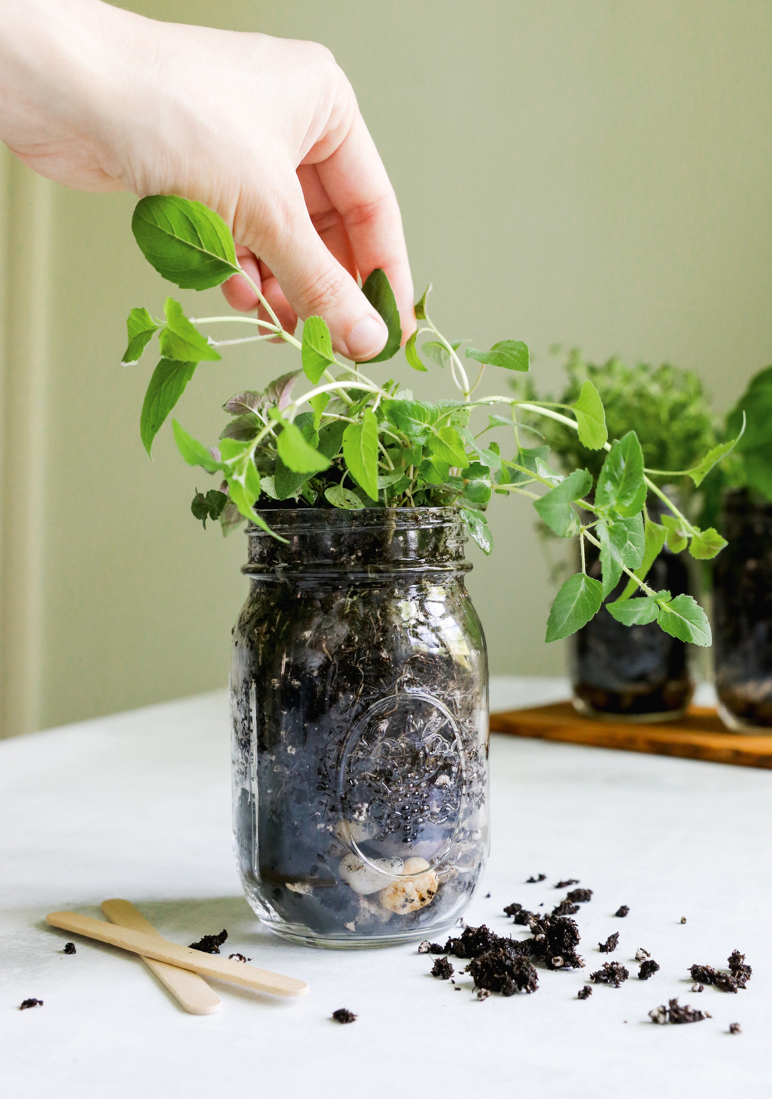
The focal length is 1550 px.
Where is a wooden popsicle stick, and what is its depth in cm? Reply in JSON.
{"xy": [178, 954], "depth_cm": 46.6}
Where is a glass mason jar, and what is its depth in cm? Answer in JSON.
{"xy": [359, 725], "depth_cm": 45.9}
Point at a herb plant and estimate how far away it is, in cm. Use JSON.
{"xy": [404, 433], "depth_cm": 44.9}
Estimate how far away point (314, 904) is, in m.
0.467
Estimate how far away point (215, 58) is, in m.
0.500
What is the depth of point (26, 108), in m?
0.492
